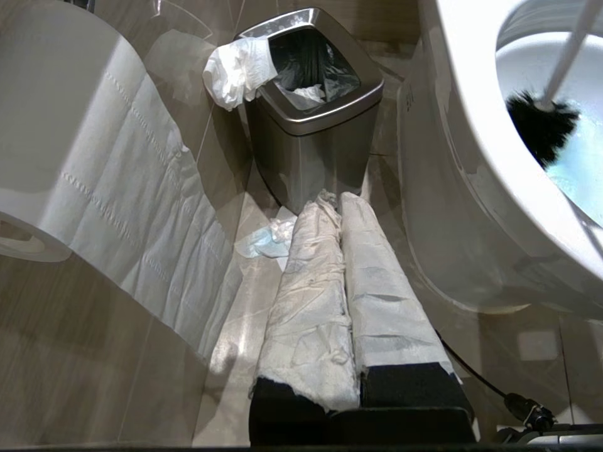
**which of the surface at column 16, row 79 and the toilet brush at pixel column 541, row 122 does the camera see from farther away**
The toilet brush at pixel column 541, row 122.

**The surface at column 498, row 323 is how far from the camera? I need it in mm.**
About 744 mm.

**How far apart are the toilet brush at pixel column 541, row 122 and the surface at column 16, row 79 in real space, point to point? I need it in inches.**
About 25.7 in.

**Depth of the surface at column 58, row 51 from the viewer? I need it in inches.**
About 6.9 in.

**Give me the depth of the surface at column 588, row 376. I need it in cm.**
About 70.4 cm.

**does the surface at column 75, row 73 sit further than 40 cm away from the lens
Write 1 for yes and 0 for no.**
0

